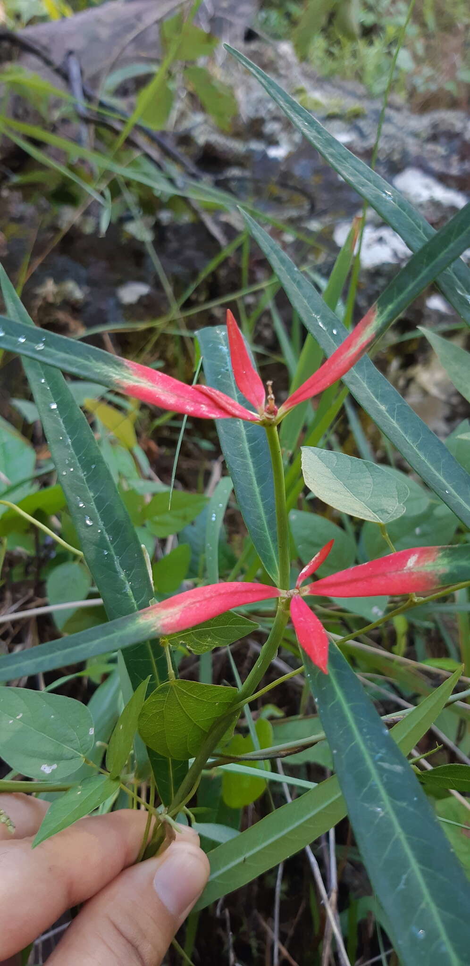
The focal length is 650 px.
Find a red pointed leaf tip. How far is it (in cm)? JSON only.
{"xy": [387, 575], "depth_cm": 14.0}
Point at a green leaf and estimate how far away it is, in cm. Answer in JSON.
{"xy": [305, 813], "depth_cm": 18.6}
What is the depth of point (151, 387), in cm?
14.2
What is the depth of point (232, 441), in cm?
20.2
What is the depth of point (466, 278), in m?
0.211
